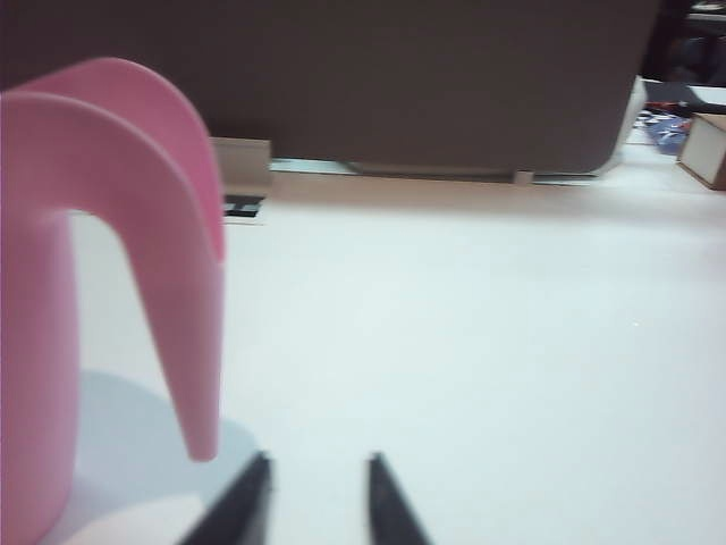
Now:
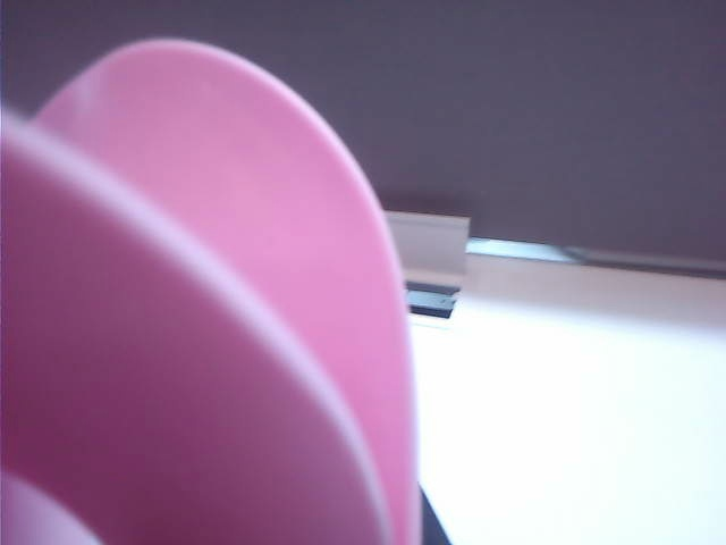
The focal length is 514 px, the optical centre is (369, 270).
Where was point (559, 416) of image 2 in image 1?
[325, 267]
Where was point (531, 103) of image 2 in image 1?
[306, 48]
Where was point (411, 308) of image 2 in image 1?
[229, 212]
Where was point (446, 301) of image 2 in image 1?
[254, 205]
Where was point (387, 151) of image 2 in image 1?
[195, 85]
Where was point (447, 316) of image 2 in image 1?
[253, 215]
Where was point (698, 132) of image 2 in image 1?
[423, 72]
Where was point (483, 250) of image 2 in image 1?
[287, 168]
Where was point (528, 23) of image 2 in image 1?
out of view
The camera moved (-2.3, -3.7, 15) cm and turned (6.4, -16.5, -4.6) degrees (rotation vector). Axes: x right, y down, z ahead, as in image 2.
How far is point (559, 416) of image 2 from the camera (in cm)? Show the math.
In image 1: (325, 267)
Lens distortion: small
Corrected for the turn = (325, 267) rotated by (-6.4, 16.5, 4.6) degrees = (473, 328)
Shift in y = 328 - 416 = -88 px
Pixels from centre = 328 - 270 = 58 px
Depth = (focal length · move down - pixels from centre · move ahead) / shift = (514 · (-3.7) - 58 · 15) / (-88) = (-1901.8 - 870) / (-88) = -2771.8 / (-88) = 31.5 cm
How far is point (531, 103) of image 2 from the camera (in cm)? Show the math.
In image 1: (306, 48)
Lens distortion: small
Corrected for the turn = (306, 48) rotated by (-6.4, 16.5, 4.6) degrees = (470, 113)
Shift in x = 470 - 531 = -61 px
Pixels from centre = 470 - 369 = 101 px
Depth = (focal length · move right - pixels from centre · move ahead) / shift = (514 · (-2.3) - 101 · 15) / (-61) = (-1182.2 - 1515) / (-61) = -2697.2 / (-61) = 44.2 cm
